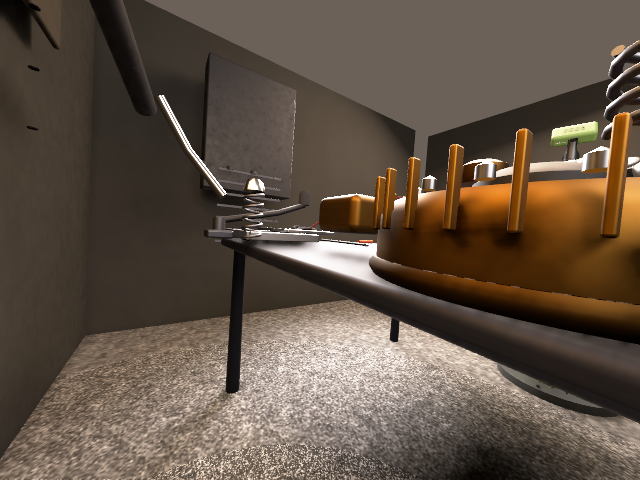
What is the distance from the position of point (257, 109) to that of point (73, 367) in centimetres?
202.1

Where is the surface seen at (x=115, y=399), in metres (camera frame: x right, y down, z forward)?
(-0.941, 0.734, 1.082)

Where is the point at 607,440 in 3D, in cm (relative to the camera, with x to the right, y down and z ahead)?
(126.8, 88.4, 103.7)

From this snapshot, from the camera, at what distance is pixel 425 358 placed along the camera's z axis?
1.64 meters

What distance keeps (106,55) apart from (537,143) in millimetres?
3933

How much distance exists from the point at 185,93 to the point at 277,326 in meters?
2.03

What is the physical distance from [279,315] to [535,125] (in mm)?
3396

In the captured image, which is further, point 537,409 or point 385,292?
point 537,409

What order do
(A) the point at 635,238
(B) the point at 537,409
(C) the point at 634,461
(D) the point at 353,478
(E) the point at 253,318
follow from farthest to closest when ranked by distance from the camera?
(E) the point at 253,318 → (B) the point at 537,409 → (C) the point at 634,461 → (D) the point at 353,478 → (A) the point at 635,238

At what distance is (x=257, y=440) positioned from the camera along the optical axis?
92.3cm

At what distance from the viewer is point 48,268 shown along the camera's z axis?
3.503 feet

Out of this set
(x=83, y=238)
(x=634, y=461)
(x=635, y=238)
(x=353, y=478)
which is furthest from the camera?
(x=83, y=238)

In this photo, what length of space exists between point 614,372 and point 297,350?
1666 mm

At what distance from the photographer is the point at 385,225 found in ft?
1.13

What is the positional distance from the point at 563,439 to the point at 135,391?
1.97 meters

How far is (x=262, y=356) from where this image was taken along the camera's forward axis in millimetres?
1524

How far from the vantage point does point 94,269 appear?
5.377ft

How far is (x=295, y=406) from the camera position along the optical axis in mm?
1113

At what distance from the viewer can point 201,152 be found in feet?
5.97

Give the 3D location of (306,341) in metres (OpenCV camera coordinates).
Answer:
(-0.102, 0.764, 1.770)

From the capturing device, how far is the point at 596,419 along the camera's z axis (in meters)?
1.16

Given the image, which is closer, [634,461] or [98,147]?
[634,461]

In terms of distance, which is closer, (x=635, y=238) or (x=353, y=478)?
(x=635, y=238)
